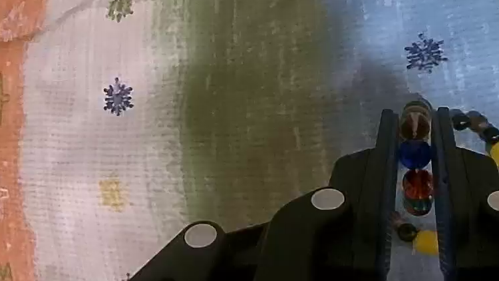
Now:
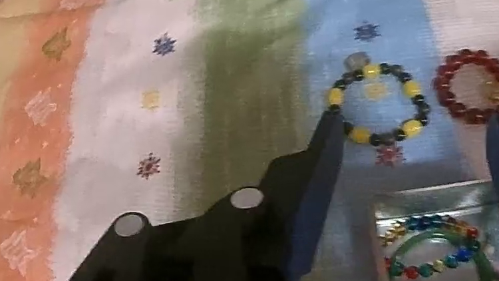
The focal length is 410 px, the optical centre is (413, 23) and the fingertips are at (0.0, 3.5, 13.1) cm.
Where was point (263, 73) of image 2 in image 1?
[267, 142]
